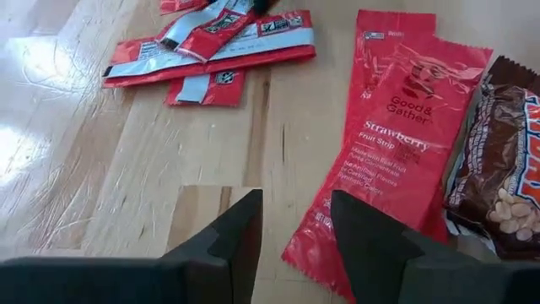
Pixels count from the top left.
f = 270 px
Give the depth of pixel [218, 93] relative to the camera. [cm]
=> About 16.6 cm.
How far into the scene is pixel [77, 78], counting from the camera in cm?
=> Close to 19.0 cm.
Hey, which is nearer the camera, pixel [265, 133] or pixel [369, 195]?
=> It looks like pixel [369, 195] is nearer.
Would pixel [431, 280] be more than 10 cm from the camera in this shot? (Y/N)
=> N
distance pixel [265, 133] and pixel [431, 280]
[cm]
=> approx 11.2 cm
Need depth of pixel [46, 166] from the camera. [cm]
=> That's 15.6 cm.
